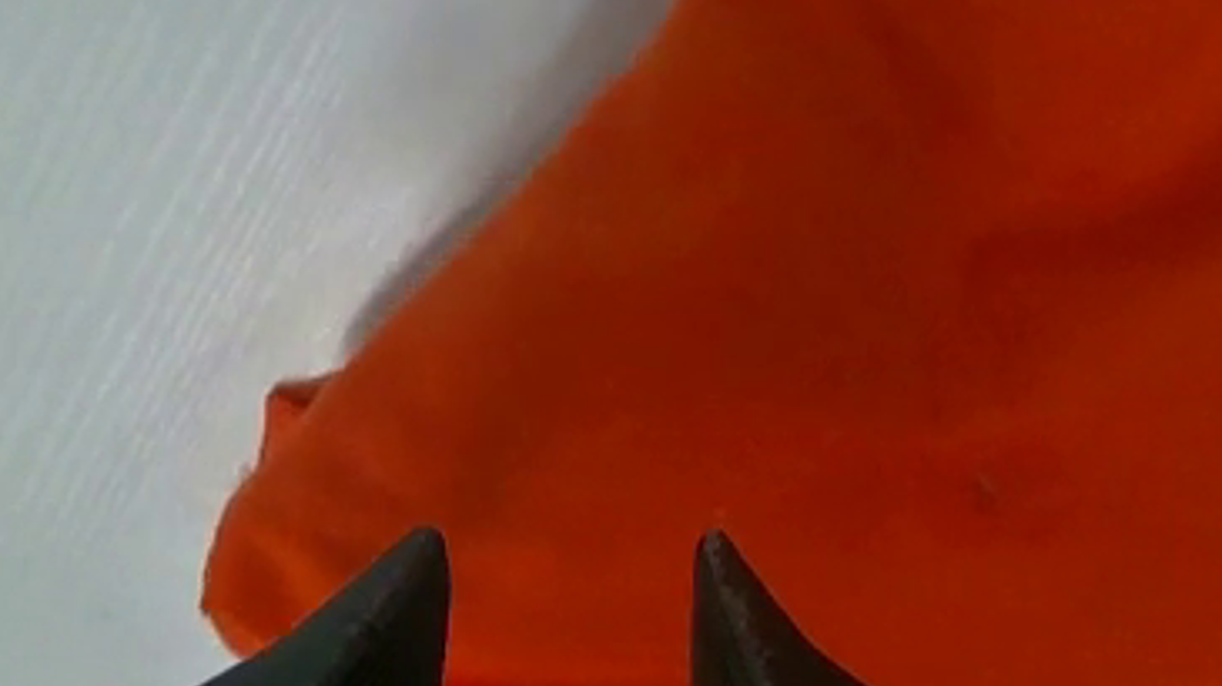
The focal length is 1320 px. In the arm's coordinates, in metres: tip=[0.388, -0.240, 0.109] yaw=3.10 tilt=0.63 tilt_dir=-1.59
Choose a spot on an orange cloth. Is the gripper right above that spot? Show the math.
Orange cloth: at (1136, 269)
Where the gripper would land: (580, 425)
Gap right in the picture ≈ 0.086 m
Gap up in the picture ≈ 0.024 m
Picture right, in the arm's axes = (cos(yaw), sin(yaw)) = (cos(3.10), sin(3.10)) = (-0.999, 0.042)
Picture up, in the arm's axes = (-sin(yaw), cos(yaw)) = (-0.042, -0.999)
Move = gap right · picture right + gap up · picture up = 0.086 · (-0.999, 0.042) + 0.024 · (-0.042, -0.999) = (-0.087, -0.020) m
Target = tip + move = (0.388, -0.240) + (-0.087, -0.020) = (0.301, -0.260) m
Distance to move = √((-0.087)² + (-0.020)²) = 0.089 m
Lined up (within 0.02 m)? 0.089 ≥ 0.02, so no
